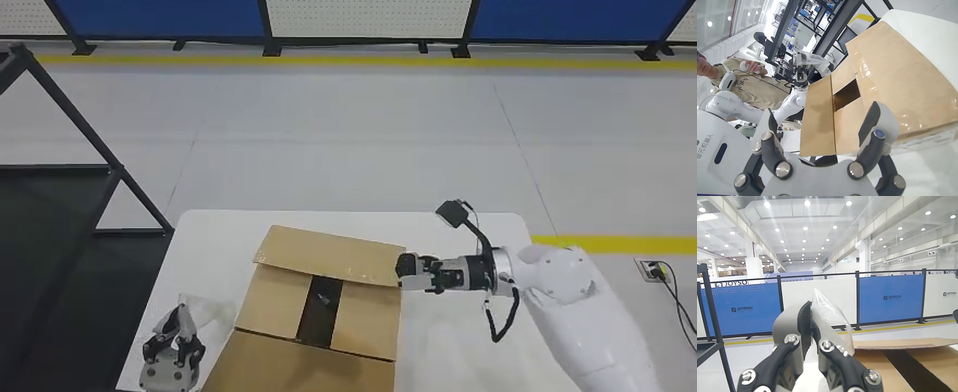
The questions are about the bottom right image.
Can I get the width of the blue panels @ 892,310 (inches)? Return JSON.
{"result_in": 35.9}

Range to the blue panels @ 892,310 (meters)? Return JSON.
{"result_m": 2.579}

